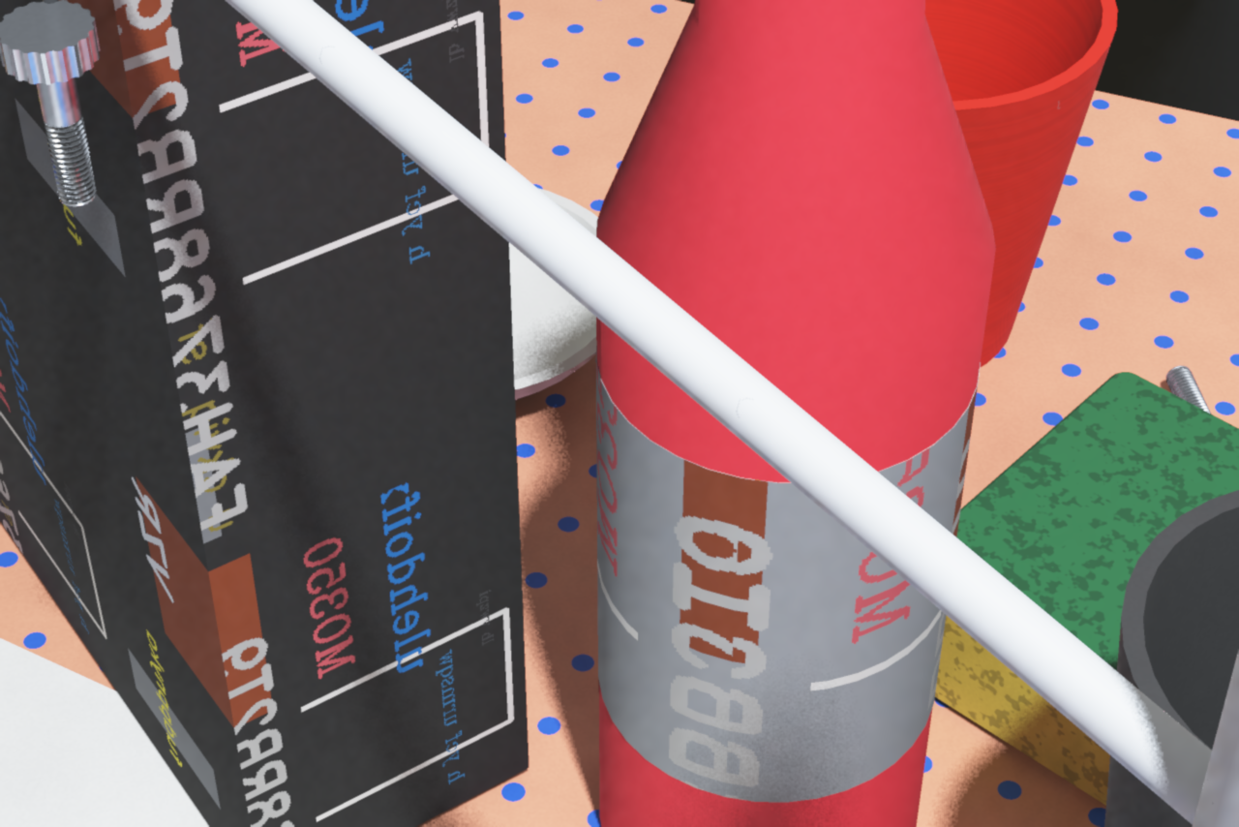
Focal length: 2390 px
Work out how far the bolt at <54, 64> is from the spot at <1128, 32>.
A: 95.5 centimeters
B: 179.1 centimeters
B
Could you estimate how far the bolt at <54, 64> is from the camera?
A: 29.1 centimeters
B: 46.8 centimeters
A
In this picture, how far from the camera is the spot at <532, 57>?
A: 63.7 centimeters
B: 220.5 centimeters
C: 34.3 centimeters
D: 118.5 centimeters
A
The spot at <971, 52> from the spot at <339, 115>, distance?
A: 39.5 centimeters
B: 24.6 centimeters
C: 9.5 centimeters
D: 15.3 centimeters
B
